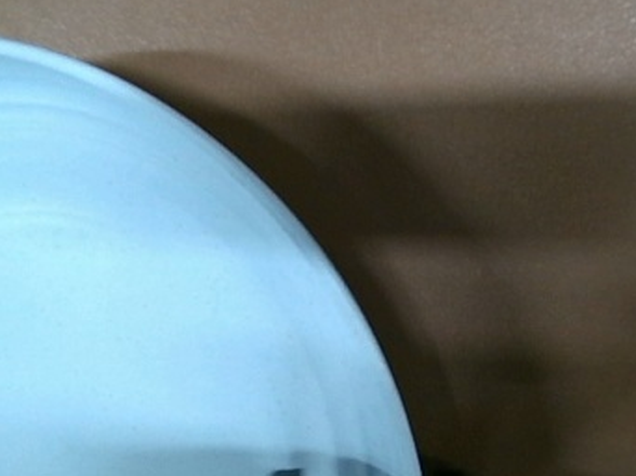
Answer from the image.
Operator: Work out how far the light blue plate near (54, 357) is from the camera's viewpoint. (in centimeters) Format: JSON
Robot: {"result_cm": 19}
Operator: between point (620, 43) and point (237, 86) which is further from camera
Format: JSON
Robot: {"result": "point (237, 86)"}
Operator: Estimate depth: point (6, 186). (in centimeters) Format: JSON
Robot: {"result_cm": 18}
